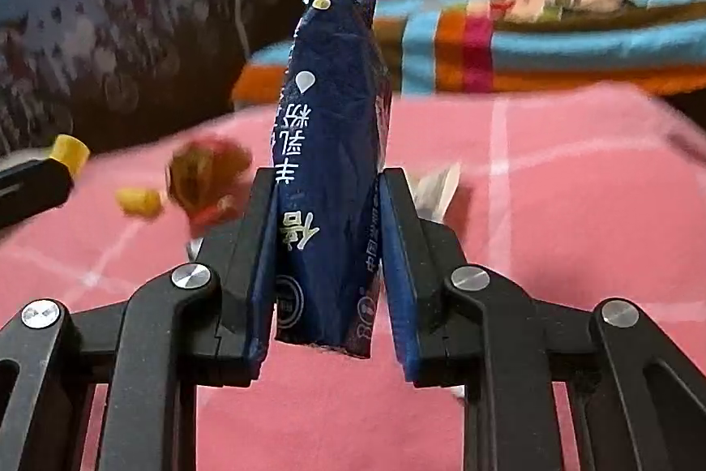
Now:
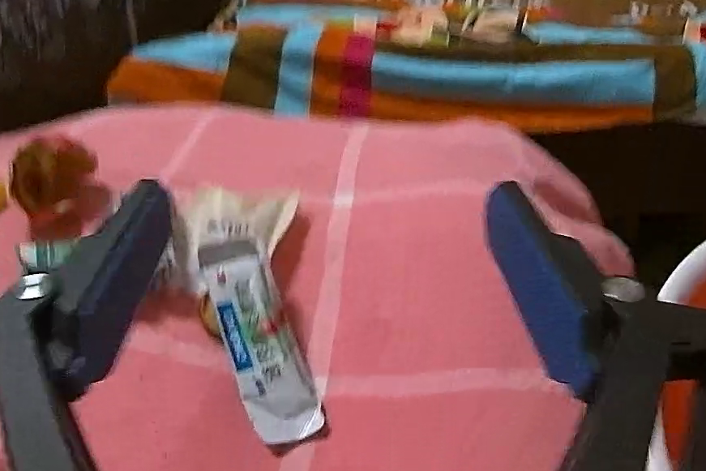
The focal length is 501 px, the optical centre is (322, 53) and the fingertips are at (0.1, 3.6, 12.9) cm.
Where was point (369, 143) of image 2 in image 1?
[512, 113]
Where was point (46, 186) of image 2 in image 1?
[202, 187]
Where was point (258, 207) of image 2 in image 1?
[423, 180]
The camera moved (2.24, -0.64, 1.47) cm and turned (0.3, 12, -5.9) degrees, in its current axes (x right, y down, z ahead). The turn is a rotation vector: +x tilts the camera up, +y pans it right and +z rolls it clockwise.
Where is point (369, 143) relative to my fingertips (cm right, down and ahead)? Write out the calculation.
Same point in image 1: (512, 113)
Lens distortion: too large to triangulate
Depth ~ 29.7 cm
Right of the camera = (x - centre x) * depth / focal length = (369 - 322) * 29.7 / 501 = 2.8 cm
Down from the camera = (y - centre y) * depth / focal length = (143 - 53) * 29.7 / 501 = 5.3 cm
Offset = (right, down, depth) - fingertips = (2.8, 5.3, 29.7) - (0.1, 3.6, 12.9) = (2.7, 1.7, 16.8) cm
Would the fingertips close on that exact spot? no
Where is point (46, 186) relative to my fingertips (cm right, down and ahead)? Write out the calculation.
Same point in image 1: (202, 187)
Lens distortion: too large to triangulate
Depth ~ 24.7 cm
Right of the camera ~ -15.7 cm
Down from the camera ~ 7.6 cm
Offset = (right, down, depth) - fingertips = (-15.7, 7.6, 24.7) - (0.1, 3.6, 12.9) = (-15.8, 4.0, 11.8) cm
Would the fingertips close on that exact spot? no
